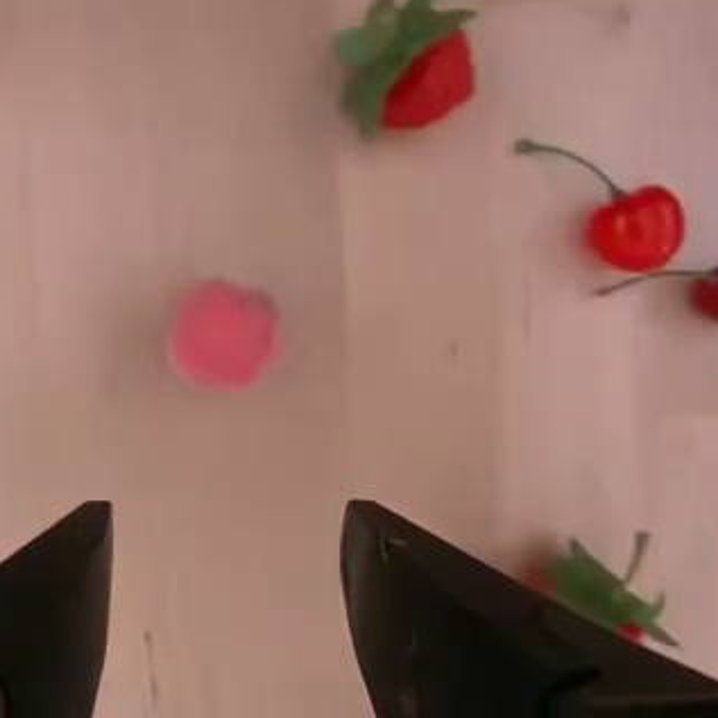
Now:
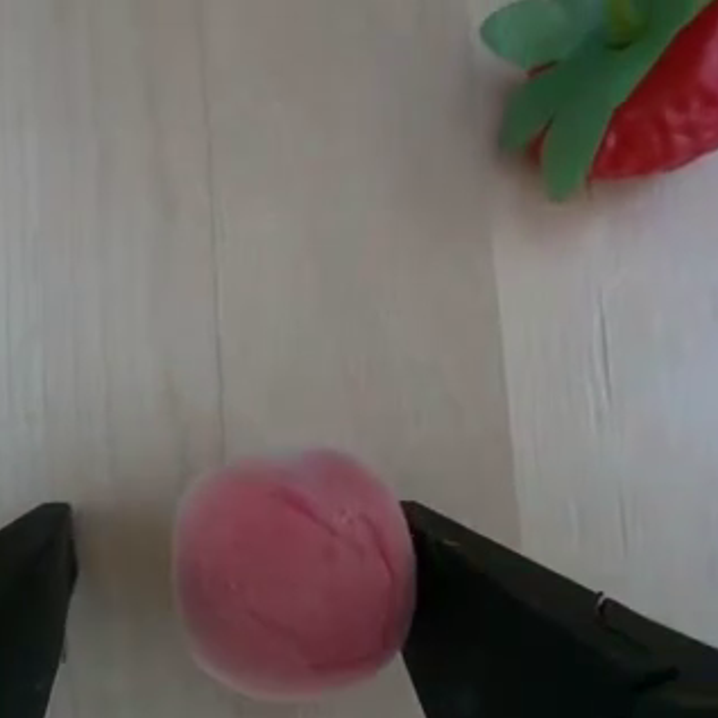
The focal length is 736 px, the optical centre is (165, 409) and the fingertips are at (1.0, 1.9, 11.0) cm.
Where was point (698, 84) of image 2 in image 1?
[426, 86]
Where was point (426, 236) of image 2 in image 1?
[300, 157]
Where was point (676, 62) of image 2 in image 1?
[412, 76]
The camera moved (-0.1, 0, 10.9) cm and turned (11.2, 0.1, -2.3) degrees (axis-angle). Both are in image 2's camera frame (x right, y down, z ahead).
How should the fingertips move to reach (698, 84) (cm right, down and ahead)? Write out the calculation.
Match in image 1: (426, 86)
Lens distortion: small
Corrected for the turn = (426, 86) rotated by (-11.2, -0.1, 2.3) degrees = (418, 256)
Shift in x = 418 − 698 = -280 px
Pixels from centre = 418 − 165 = 253 px
Depth = (focal length × move right − pixels from centre × move ahead) / shift = (736 × (-0.1) − 253 × 10.9) / (-280) = (-73.6 − 2757.7) / (-280) = -2831.3 / (-280) = 10.1 cm
Right of the camera = (x − centre x) × depth / focal length = (698 − 165) × 10.1 / 736 = 7.3 cm
Down from the camera = (y − centre y) × depth / focal length = (84 − 409) × 10.1 / 736 = -4.5 cm
Offset = (right, down, depth) − fingertips = (7.3, -4.5, 10.1) − (1.0, 1.9, 11.0) = (6.3, -6.4, -0.9) cm
Is that point where the fingertips would close? no
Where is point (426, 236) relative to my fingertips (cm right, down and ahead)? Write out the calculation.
Match in image 1: (300, 157)
Lens distortion: small
Corrected for the turn = (300, 157) rotated by (-11.2, -0.1, 2.3) degrees = (299, 315)
Shift in x = 299 − 426 = -127 px
Pixels from centre = 299 − 165 = 134 px
Depth = (focal length × move right − pixels from centre × move ahead) / shift = (736 × (-0.1) − 134 × 10.9) / (-127) = (-73.6 − 1460.6) / (-127) = -1534.2 / (-127) = 12.1 cm
Right of the camera = (x − centre x) × depth / focal length = (426 − 165) × 12.1 / 736 = 4.3 cm
Down from the camera = (y − centre y) × depth / focal length = (236 − 409) × 12.1 / 736 = -2.8 cm
Offset = (right, down, depth) − fingertips = (4.3, -2.8, 12.1) − (1.0, 1.9, 11.0) = (3.3, -4.7, 1.1) cm
Is that point where the fingertips would close? no
